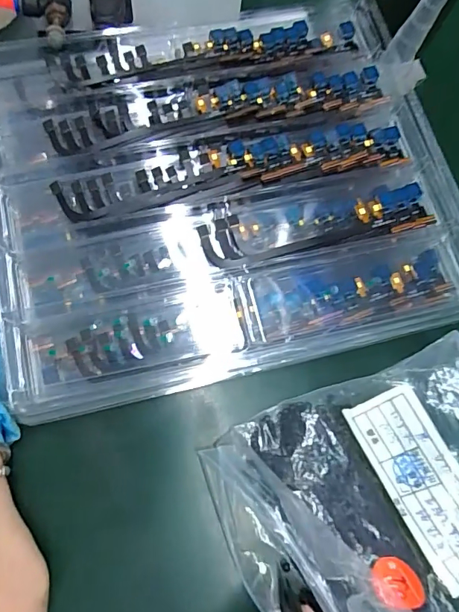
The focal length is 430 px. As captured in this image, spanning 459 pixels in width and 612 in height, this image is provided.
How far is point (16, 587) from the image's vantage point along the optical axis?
0.19 metres

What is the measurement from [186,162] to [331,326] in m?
0.13

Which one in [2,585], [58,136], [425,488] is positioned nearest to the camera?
[2,585]

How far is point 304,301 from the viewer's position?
249mm

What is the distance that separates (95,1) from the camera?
297mm

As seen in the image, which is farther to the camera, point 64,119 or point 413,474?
point 64,119

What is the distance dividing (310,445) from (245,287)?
0.09 meters

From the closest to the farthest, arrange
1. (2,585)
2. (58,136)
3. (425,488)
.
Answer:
(2,585)
(425,488)
(58,136)

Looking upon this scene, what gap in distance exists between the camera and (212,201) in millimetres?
246

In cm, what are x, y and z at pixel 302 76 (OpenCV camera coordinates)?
(4.4, -14.5, 27.1)

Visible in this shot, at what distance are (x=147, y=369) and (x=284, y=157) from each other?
0.485 feet

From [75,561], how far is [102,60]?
0.29m

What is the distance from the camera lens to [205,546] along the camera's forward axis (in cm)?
24.0

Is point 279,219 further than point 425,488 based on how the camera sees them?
Yes

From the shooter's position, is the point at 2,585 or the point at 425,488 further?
the point at 425,488

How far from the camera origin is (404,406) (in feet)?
0.73

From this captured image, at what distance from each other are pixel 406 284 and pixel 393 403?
7.1cm

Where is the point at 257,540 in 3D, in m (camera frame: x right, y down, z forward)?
(0.014, 0.125, 0.240)

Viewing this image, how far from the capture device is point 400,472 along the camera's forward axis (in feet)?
0.73

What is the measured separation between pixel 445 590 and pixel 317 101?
0.27m

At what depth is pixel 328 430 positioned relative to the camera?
0.24 meters

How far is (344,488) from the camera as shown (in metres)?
0.24

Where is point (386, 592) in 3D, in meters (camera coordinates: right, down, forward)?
(0.076, 0.141, 0.227)
